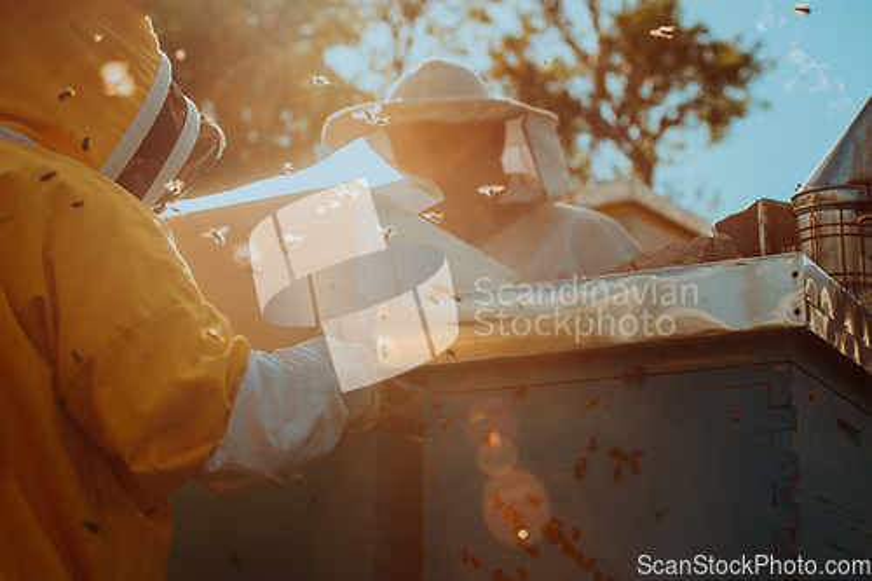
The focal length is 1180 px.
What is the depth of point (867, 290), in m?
1.684
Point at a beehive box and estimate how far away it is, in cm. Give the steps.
Location: (311, 520)
Opposite edges: (171, 552), (421, 496)
Size in the image = √((421 - 171)² + (552 - 496)²) = 256 px
Physical size ≈ 33.0 cm
Distance = focal length · physical size / size in the image = 1180 · 33.0 / 256 = 152.1 cm
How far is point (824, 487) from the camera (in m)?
1.348
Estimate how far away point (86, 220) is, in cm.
123.2
